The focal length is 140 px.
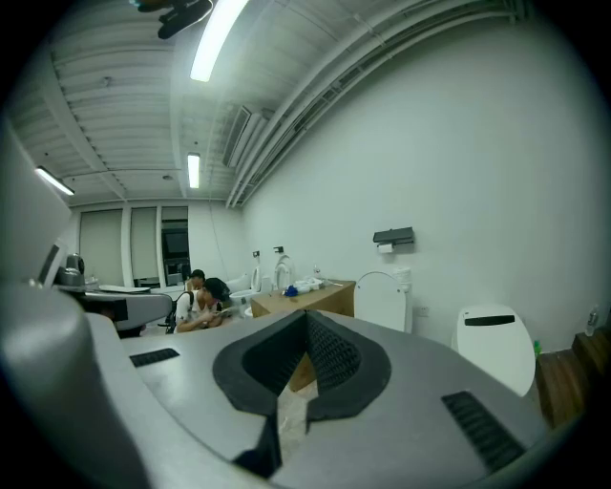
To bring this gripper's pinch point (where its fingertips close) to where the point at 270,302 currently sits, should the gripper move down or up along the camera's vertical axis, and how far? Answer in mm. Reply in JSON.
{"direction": "down", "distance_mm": 427}

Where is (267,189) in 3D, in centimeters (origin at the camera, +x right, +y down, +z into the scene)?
(-73.4, -96.2, 258.6)

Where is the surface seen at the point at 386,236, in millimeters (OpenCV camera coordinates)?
(581, -32, 982)

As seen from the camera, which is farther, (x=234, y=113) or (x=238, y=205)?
(x=238, y=205)

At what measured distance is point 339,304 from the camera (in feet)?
3.68

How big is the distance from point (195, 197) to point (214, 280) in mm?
3404

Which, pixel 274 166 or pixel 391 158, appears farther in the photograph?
pixel 274 166

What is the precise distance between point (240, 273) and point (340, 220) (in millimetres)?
3632

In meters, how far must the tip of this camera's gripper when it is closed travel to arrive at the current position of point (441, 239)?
1.08

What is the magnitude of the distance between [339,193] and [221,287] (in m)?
1.41

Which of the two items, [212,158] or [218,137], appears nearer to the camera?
[218,137]

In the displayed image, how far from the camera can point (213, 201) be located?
3718 millimetres

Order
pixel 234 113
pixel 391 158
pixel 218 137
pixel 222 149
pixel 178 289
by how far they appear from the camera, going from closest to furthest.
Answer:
pixel 391 158
pixel 234 113
pixel 218 137
pixel 222 149
pixel 178 289

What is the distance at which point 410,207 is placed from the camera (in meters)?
0.87

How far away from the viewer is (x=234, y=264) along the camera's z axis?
3896 mm

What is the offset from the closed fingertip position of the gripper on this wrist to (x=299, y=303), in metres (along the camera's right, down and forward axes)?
(-0.047, 0.396, 0.880)

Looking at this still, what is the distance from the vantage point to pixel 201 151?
76.12 inches

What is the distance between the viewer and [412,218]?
87.0 centimetres

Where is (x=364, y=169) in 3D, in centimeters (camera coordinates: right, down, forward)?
(48.8, -60.6, 111.1)

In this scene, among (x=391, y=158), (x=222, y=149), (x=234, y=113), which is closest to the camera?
(x=391, y=158)

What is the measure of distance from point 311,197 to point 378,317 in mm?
1381

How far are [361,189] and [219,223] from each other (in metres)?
3.96

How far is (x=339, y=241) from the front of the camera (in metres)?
1.41

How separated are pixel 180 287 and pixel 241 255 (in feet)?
6.03

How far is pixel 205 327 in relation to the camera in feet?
3.33

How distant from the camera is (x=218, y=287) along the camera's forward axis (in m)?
1.15

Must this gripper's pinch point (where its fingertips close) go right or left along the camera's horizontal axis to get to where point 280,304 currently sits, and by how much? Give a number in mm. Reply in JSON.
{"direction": "left", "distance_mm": 188}
